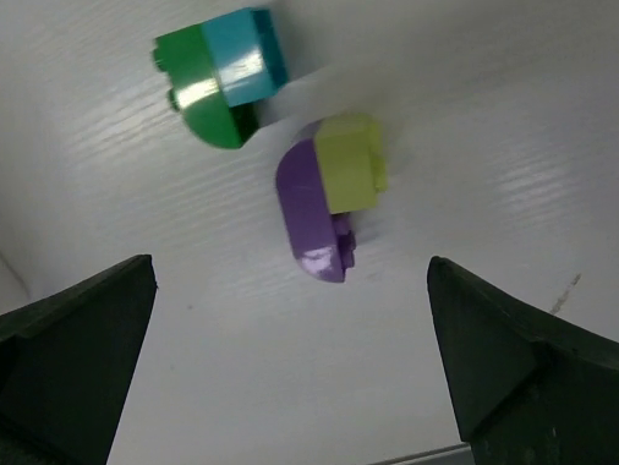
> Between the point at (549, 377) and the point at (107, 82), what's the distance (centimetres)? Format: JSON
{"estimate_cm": 20.7}
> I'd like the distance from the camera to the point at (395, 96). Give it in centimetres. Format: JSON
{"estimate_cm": 19.8}
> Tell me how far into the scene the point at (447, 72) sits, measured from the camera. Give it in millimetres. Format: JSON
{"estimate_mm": 192}
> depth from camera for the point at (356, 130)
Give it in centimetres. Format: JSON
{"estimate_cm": 17.7}
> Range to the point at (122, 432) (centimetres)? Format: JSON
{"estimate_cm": 30.8}
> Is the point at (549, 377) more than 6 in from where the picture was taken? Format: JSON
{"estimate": false}
